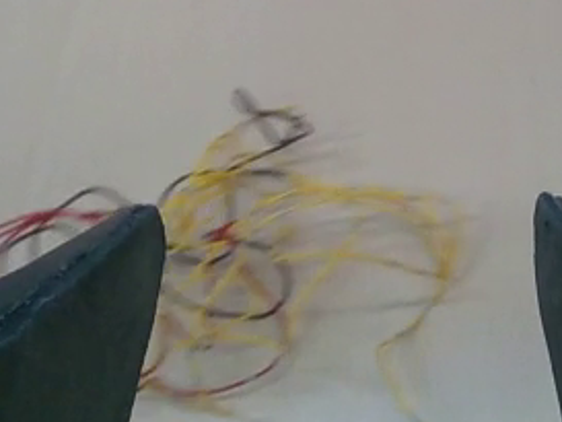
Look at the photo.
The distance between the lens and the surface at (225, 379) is 33.1 centimetres.
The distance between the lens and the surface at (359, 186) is 34.3 centimetres.
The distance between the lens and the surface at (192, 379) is 33.7 centimetres.
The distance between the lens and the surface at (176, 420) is 33.2 centimetres.
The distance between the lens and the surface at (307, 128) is 36.6 centimetres.
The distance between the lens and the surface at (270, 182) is 36.2 centimetres.
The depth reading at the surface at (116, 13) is 45.0 centimetres.
